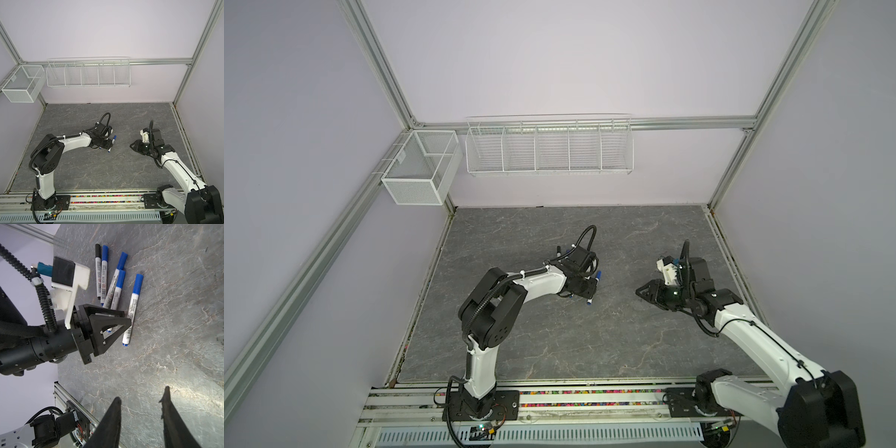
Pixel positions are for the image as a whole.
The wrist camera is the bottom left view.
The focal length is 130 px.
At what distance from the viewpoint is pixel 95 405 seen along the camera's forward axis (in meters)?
0.42

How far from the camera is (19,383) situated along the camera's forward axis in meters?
0.73

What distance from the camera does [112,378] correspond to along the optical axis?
1.102 feet

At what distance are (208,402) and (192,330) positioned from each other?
0.09m

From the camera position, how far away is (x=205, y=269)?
142 millimetres

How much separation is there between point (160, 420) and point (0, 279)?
0.81 metres

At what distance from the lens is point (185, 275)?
165 mm

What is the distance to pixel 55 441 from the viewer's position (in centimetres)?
44.2

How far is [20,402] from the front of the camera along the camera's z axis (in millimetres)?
737

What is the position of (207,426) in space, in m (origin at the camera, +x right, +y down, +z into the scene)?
(0.129, 0.116, 0.151)

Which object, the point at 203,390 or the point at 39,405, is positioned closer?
the point at 203,390

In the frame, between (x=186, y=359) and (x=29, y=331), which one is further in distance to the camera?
(x=29, y=331)

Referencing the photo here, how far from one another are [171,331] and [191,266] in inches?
3.66

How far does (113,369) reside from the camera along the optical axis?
0.33 metres

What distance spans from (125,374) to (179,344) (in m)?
0.15

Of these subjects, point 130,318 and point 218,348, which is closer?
point 218,348

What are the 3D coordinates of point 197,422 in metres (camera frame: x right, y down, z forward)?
(0.122, 0.116, 0.162)
